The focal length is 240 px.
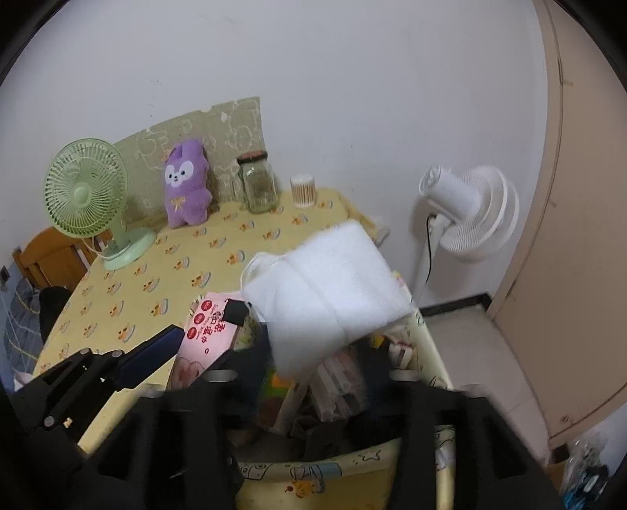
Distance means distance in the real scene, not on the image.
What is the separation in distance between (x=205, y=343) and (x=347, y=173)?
620mm

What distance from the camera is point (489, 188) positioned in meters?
0.474

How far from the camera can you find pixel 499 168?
2.056 ft

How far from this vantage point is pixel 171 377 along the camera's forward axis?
4.76 inches

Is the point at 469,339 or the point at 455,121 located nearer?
the point at 455,121

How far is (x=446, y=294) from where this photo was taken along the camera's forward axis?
103.6cm

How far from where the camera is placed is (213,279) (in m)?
0.389

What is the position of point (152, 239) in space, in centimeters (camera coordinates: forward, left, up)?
(52.3, 40.9, 7.5)

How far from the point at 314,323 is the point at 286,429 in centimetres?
11.0

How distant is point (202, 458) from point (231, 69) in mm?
681

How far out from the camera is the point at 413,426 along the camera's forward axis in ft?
0.169

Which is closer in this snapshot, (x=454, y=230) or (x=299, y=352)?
(x=299, y=352)

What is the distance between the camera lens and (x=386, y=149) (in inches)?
23.55

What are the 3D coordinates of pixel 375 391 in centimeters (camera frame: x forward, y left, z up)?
(6.9, -2.1, -3.9)

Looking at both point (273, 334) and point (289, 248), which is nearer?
point (273, 334)

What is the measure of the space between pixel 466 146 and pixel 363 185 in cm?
38.5

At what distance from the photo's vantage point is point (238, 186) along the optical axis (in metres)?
0.629

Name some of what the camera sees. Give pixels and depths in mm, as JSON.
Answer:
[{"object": "fabric storage box", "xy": [435, 361], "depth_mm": 145}, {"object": "white floor fan", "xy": [466, 212], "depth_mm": 517}]
